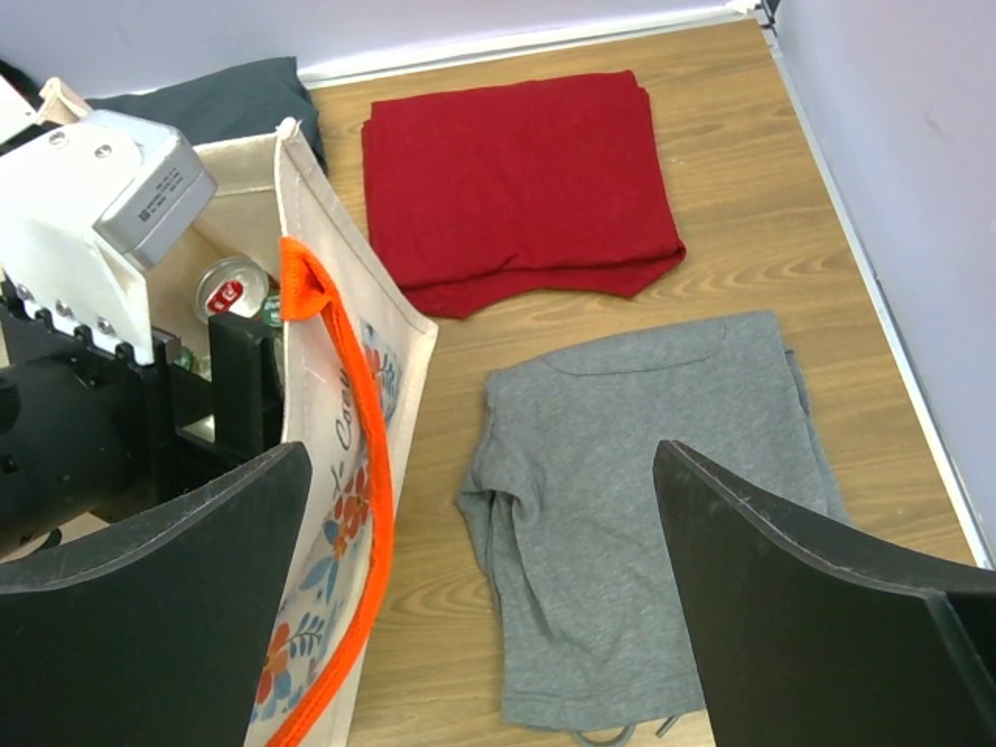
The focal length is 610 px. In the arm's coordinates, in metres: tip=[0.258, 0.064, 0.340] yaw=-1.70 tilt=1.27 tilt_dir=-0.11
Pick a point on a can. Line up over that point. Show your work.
Can: pixel (237, 287)
Going straight down, the gripper lands at: (529, 571)
Offset right in the image ≈ -0.182 m
Offset up in the image ≈ 0.170 m
Image right, in the arm's axes = (cos(yaw), sin(yaw)) = (cos(-1.70), sin(-1.70)) = (-0.129, -0.992)
Image up, in the arm's axes = (-sin(yaw), cos(yaw)) = (0.992, -0.129)
Move = offset right × image right + offset up × image up = -0.182 × (-0.129, -0.992) + 0.170 × (0.992, -0.129) = (0.192, 0.159) m
Goal = tip + move = (0.258, 0.064) + (0.192, 0.159) = (0.450, 0.223) m
Length of the move = √(0.192² + 0.159²) = 0.249 m
Lined up before moving (within 0.02 m)? 0.249 ≥ 0.02, so no
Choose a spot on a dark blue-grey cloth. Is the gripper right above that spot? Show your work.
Dark blue-grey cloth: pixel (557, 501)
Going straight down, the gripper lands at: (529, 571)
Offset right in the image ≈ 0.021 m
Offset up in the image ≈ 0.049 m
Image right, in the arm's axes = (cos(yaw), sin(yaw)) = (cos(-1.70), sin(-1.70)) = (-0.129, -0.992)
Image up, in the arm's axes = (-sin(yaw), cos(yaw)) = (0.992, -0.129)
Move = offset right × image right + offset up × image up = 0.021 × (-0.129, -0.992) + 0.049 × (0.992, -0.129) = (0.046, -0.027) m
Goal = tip + move = (0.258, 0.064) + (0.046, -0.027) = (0.304, 0.037) m
Length of the move = √(0.046² + (-0.027)²) = 0.053 m
Lined up (within 0.02 m)? 0.053 ≥ 0.02, so no
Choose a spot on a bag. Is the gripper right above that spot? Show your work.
Bag: pixel (340, 369)
Going straight down, the gripper lands at: (529, 571)
Offset right in the image ≈ -0.088 m
Offset up in the image ≈ 0.084 m
Image right, in the arm's axes = (cos(yaw), sin(yaw)) = (cos(-1.70), sin(-1.70)) = (-0.129, -0.992)
Image up, in the arm's axes = (-sin(yaw), cos(yaw)) = (0.992, -0.129)
Move = offset right × image right + offset up × image up = -0.088 × (-0.129, -0.992) + 0.084 × (0.992, -0.129) = (0.095, 0.076) m
Goal = tip + move = (0.258, 0.064) + (0.095, 0.076) = (0.353, 0.140) m
Length of the move = √(0.095² + 0.076²) = 0.122 m
Lined up (within 0.02 m)? 0.122 ≥ 0.02, so no
